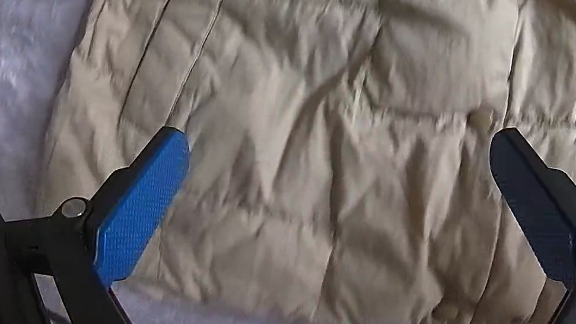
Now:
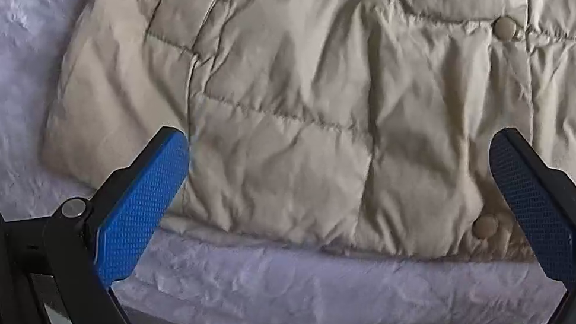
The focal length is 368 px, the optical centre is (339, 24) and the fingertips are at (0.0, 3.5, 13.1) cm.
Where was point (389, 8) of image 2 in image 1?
[354, 106]
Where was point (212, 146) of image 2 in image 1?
[181, 232]
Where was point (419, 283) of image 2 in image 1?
out of view
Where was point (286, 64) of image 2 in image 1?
[248, 163]
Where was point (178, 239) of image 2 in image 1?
[157, 304]
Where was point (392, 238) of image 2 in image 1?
[350, 322]
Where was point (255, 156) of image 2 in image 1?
[221, 244]
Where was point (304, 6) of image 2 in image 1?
[267, 100]
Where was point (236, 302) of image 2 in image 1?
out of view
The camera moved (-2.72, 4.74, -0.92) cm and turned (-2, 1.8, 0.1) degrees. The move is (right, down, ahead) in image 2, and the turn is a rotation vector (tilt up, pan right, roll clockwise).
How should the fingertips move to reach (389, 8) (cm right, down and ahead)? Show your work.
Same point in image 1: (354, 106)
Lens distortion: small
With the camera's turn undone = (354, 106) rotated by (2, -1.8, -0.1) degrees = (342, 93)
Shift in y = 93 - 8 = 85 px
Pixels from centre = 93 - 24 = 69 px
Depth = (focal length · move down - pixels from centre · move ahead) / shift = (368 · 4.74 - 69 · (-0.92)) / 85 = (1744.32 - (-63.48)) / 85 = 1807.8 / 85 = 21.3 cm
Right of the camera = (x - centre x) · depth / focal length = (389 - 339) · 21.3 / 368 = 2.9 cm
Down from the camera = (y - centre y) · depth / focal length = (8 - 24) · 21.3 / 368 = -0.9 cm
From the fingertips = (right, down, depth) - fingertips = (2.9, -0.9, 21.3) - (0.0, 3.5, 13.1) = (2.9, -4.4, 8.2) cm
Would the fingertips close on that exact spot? no
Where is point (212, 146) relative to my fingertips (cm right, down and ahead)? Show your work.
Same point in image 1: (181, 232)
Lens distortion: too large to triangulate
Depth by eye ≈ 18.5 cm
Right of the camera ≈ -7.0 cm
Down from the camera ≈ 6.6 cm
From the fingertips = (right, down, depth) - fingertips = (-7.0, 6.6, 18.5) - (0.0, 3.5, 13.1) = (-7.0, 3.1, 5.4) cm
Would the fingertips close on that exact spot? no
